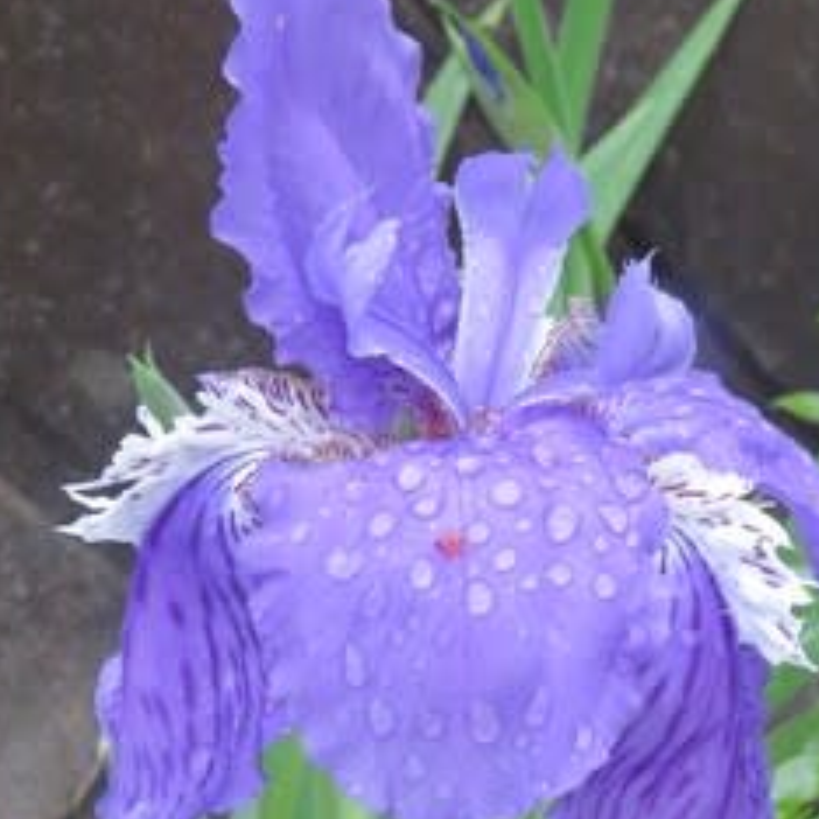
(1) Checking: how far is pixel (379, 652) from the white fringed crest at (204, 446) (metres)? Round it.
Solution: The direct distance between pixel (379, 652) and the white fringed crest at (204, 446) works out to 0.05 m.
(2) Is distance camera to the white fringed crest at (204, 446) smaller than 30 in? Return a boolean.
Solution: true
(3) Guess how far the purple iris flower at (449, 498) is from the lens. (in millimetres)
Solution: The camera sees the purple iris flower at (449, 498) at a depth of 300 mm.
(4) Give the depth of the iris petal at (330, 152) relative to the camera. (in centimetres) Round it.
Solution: The iris petal at (330, 152) appears at a camera distance of 33 cm.
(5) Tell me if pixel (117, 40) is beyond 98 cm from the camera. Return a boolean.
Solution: false
